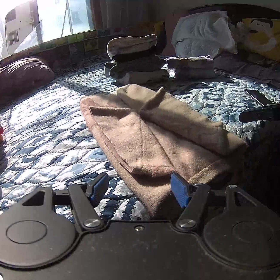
**Question:** What's the camera depth reading for pixel (91, 23)? No need to be exact.
**Answer:** 150 centimetres

**Question:** Can you measure pixel (52, 47) to the blue quilted bedspread at (42, 133)? No need to be exact.
**Answer:** 155 centimetres

**Question:** Judging from the image, how far is pixel (144, 29) from pixel (23, 195)? No need to be exact.
**Answer:** 217 centimetres

**Question:** Report the depth value at the phone at (256, 97). No need to be exact.
**Answer:** 44 centimetres

**Question:** How far is the blue quilted bedspread at (42, 133) from me, looking through this camera? No need to be exact.
**Answer:** 38 centimetres

**Question:** whether pixel (75, 96) is farther from the viewer than pixel (144, 29)
**Answer:** no

